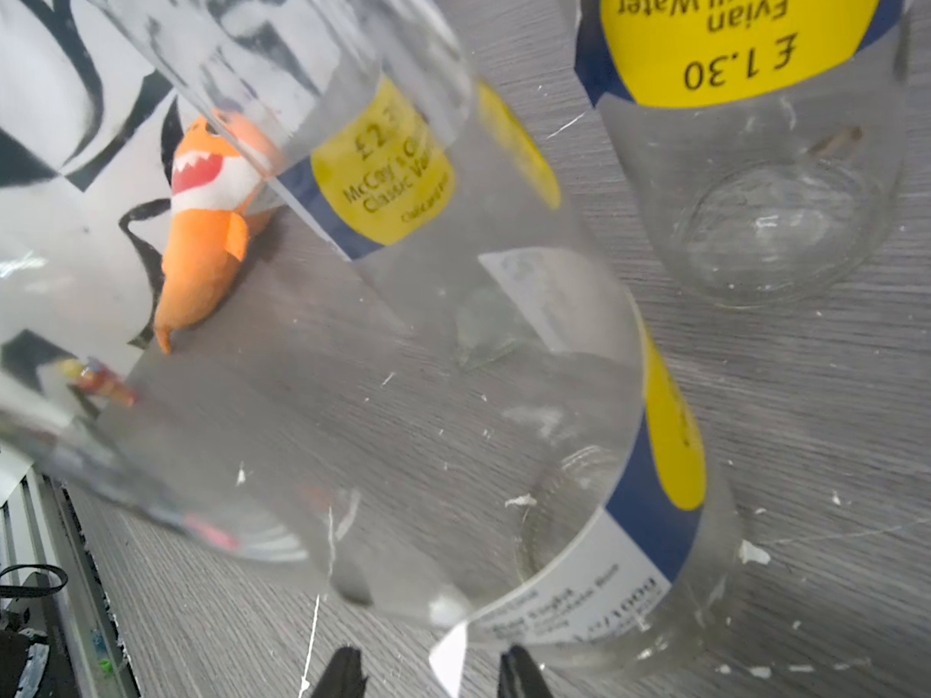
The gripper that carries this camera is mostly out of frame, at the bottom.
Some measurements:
1. Would the gripper have to move left or right to meet the tall corked bottle at column 737, row 17?
Right.
2. How far does the arm still need to advance before the fingertips are even with the tall corked bottle at column 737, row 17? A rough figure will do.
5 cm.
